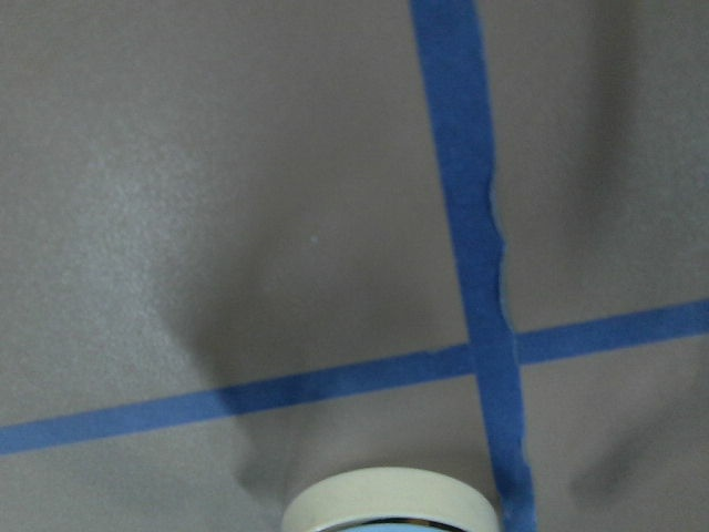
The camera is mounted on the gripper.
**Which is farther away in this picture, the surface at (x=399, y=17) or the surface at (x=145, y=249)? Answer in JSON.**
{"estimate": "surface at (x=145, y=249)"}

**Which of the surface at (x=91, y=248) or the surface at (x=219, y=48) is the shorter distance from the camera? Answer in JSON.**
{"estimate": "surface at (x=219, y=48)"}

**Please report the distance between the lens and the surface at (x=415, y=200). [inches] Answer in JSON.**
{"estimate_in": 4.6}

